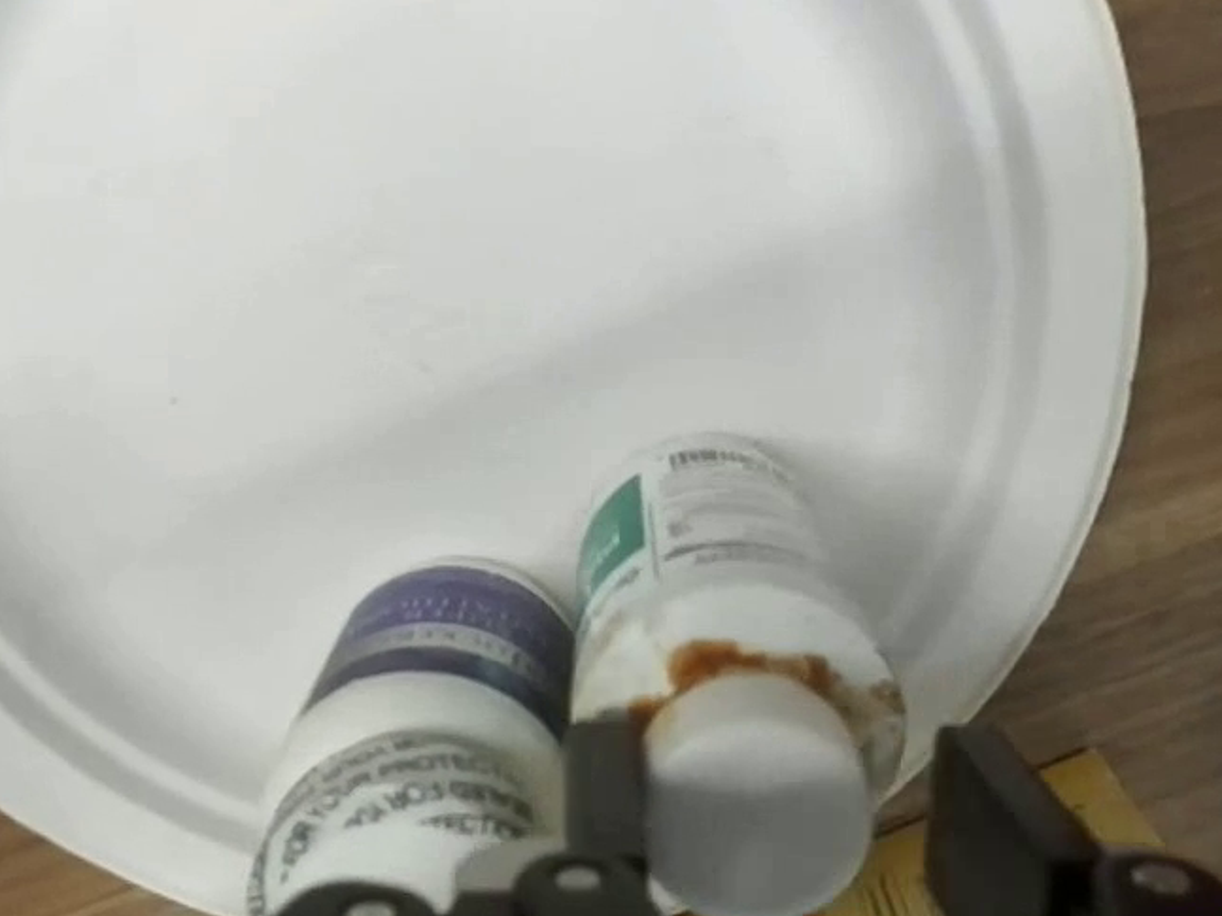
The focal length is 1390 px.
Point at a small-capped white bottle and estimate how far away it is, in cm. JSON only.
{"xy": [735, 660], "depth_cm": 16.5}
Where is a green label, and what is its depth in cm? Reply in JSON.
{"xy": [618, 527], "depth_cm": 20.6}
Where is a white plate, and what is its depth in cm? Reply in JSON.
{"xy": [250, 240], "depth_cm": 22.5}
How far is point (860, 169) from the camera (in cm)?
21.6
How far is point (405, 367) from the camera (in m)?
0.23
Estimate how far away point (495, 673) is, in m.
0.20
